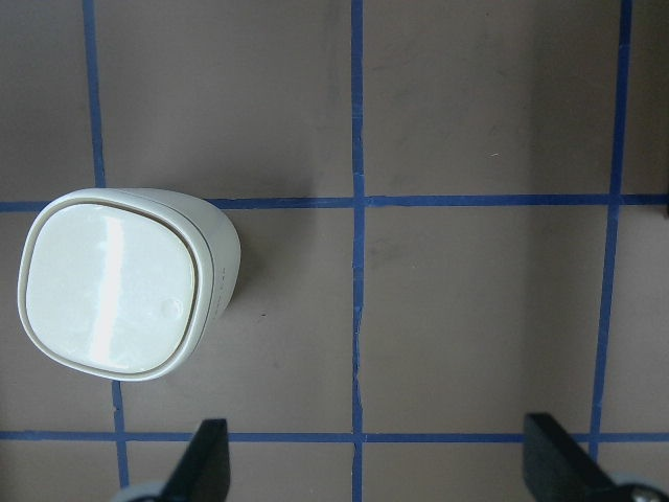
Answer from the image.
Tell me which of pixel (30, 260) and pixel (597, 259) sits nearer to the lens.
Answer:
Pixel (30, 260).
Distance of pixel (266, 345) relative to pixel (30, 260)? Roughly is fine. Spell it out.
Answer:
Two hundred twenty-three millimetres.
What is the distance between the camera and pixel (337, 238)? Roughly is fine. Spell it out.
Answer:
Four hundred sixty-one millimetres.
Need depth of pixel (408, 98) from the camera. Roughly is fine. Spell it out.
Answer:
Four hundred thirty-nine millimetres.
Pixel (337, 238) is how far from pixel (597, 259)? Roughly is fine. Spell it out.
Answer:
Two hundred forty-eight millimetres.
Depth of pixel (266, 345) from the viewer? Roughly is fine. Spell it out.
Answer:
Four hundred eighty millimetres.
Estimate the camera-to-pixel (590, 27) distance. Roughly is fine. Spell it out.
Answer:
Four hundred twenty-five millimetres.
